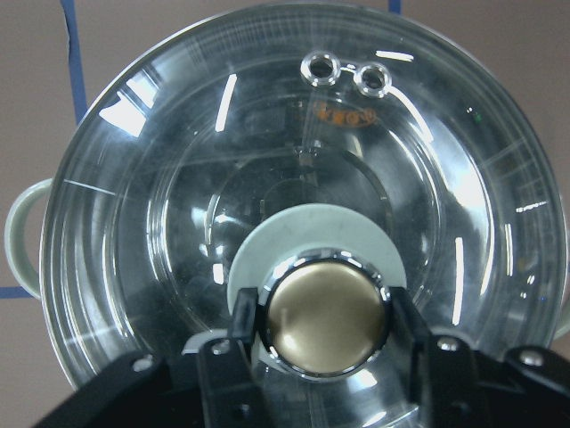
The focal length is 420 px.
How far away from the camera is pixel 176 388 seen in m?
0.103

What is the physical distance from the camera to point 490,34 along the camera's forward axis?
30.7cm

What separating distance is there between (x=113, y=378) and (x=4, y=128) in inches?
11.63

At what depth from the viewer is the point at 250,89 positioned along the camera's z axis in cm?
22.1

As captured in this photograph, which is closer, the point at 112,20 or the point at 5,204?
the point at 112,20

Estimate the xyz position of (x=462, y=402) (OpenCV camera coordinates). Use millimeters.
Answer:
(34, 37, 82)

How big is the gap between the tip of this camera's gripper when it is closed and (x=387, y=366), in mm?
66

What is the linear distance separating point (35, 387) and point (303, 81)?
0.340 meters

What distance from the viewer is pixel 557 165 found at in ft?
1.072

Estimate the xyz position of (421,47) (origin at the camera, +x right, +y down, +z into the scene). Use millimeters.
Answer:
(62, -79, 199)

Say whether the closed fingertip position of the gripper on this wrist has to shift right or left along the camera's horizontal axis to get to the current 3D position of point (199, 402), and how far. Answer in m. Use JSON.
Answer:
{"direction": "left", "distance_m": 0.034}

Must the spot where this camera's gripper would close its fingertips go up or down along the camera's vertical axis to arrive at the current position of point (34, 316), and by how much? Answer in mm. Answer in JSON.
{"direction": "down", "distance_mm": 46}

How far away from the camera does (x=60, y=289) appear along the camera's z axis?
19.5cm

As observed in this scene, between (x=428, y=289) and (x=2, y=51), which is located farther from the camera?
(x=2, y=51)

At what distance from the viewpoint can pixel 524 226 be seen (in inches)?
8.52

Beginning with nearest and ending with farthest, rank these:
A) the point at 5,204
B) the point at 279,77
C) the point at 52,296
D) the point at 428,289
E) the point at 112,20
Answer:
the point at 52,296, the point at 279,77, the point at 428,289, the point at 112,20, the point at 5,204

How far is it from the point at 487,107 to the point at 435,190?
52mm

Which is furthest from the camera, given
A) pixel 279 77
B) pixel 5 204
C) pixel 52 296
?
pixel 5 204

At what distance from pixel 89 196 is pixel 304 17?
13.3cm

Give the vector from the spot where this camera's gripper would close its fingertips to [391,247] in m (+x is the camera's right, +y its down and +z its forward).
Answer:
(0.029, -0.024, 0.012)

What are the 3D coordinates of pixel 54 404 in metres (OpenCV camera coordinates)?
(-0.204, 0.164, 0.356)

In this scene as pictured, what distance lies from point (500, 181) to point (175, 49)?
174 mm

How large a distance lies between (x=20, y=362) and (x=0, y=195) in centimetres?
14.1

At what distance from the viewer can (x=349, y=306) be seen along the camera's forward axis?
143 millimetres

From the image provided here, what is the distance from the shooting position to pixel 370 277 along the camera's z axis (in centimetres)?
14.5

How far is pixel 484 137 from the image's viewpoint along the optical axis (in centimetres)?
21.0

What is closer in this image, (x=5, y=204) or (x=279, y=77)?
(x=279, y=77)
